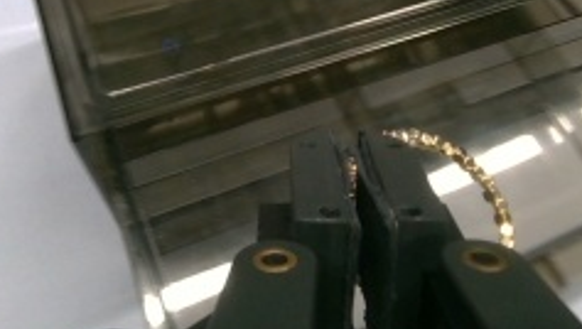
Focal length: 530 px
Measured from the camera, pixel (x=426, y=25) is 0.16 meters away.
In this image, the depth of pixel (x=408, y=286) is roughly 0.08 meters.
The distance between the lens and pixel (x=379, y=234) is 0.08 meters.
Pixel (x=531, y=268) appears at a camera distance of 0.07 meters.
